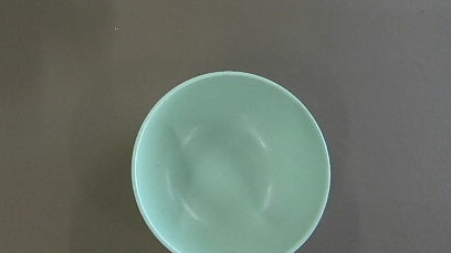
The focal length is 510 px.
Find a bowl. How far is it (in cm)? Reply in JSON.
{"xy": [231, 157], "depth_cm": 39.9}
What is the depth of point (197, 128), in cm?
39.6
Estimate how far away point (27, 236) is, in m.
0.37
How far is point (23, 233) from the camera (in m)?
0.37
